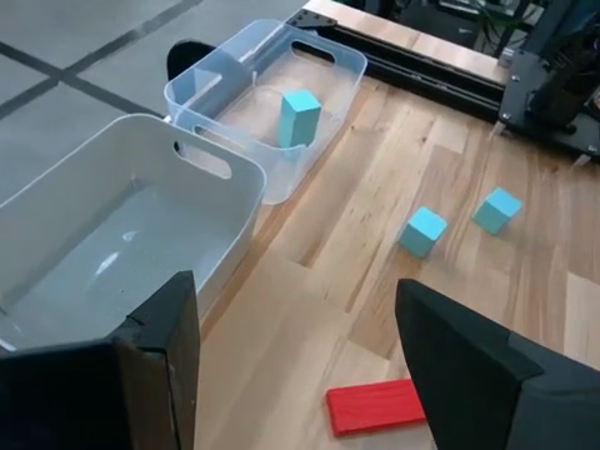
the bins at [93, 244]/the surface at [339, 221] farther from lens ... The surface at [339, 221]
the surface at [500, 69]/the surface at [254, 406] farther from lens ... The surface at [500, 69]
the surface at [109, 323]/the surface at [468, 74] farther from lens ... The surface at [468, 74]
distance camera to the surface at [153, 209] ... 0.366 m
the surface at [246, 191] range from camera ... 0.331 m
